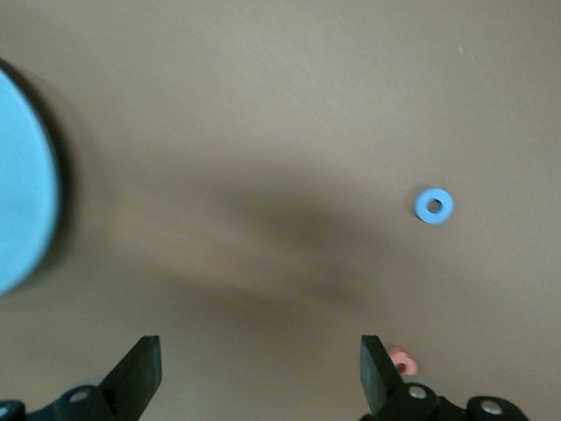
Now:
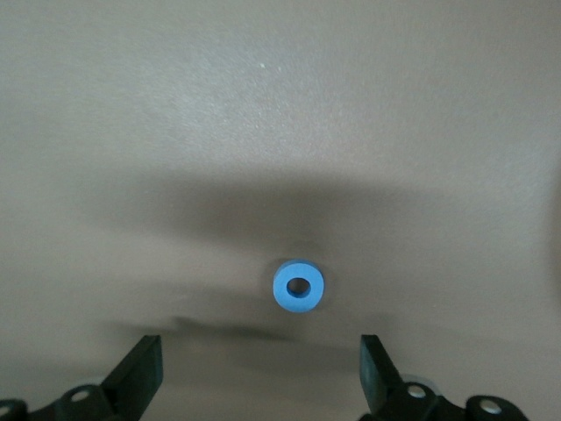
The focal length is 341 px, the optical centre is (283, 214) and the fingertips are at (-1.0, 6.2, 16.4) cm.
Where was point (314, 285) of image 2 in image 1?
[445, 204]
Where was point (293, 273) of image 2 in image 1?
[432, 195]
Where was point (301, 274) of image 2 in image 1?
[438, 196]
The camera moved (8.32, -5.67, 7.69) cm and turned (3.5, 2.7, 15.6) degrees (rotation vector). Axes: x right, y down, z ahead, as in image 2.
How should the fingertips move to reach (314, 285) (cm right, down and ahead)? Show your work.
Same point in image 1: (445, 204)
Lens distortion: small
With the camera's turn undone = (445, 204) rotated by (-3.5, -2.7, -15.6) degrees = (420, 185)
Disparity in x = 420 - 314 = 106 px
Pixels from centre = 420 - 283 = 137 px
Depth = (focal length * move right - pixels from centre * move ahead) / disparity = (341 * 8.32 - 137 * 7.69) / 106 = (2837.12 - 1053.53) / 106 = 1783.59 / 106 = 16.8 cm
Right of the camera = (x - centre x) * depth / focal length = (314 - 283) * 16.8 / 341 = 1.5 cm
Down from the camera = (y - centre y) * depth / focal length = (285 - 214) * 16.8 / 341 = 3.5 cm
From the fingertips = (right, down, depth) - fingertips = (1.5, 3.5, 16.8) - (-1.0, 6.2, 16.4) = (2.5, -2.7, 0.4) cm
Is that point where the fingertips would close? no
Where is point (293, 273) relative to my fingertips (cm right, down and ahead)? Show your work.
Same point in image 1: (432, 195)
Lens distortion: small
With the camera's turn undone = (432, 195) rotated by (-3.5, -2.7, -15.6) degrees = (405, 179)
Disparity in x = 405 - 293 = 112 px
Pixels from centre = 405 - 283 = 122 px
Depth = (focal length * move right - pixels from centre * move ahead) / disparity = (341 * 8.32 - 122 * 7.69) / 112 = (2837.12 - 938.18) / 112 = 1898.94 / 112 = 17.0 cm
Right of the camera = (x - centre x) * depth / focal length = (293 - 283) * 17.0 / 341 = 0.5 cm
Down from the camera = (y - centre y) * depth / focal length = (273 - 214) * 17.0 / 341 = 2.9 cm
From the fingertips = (right, down, depth) - fingertips = (0.5, 2.9, 17.0) - (-1.0, 6.2, 16.4) = (1.5, -3.3, 0.6) cm
Is that point where the fingertips would close? no
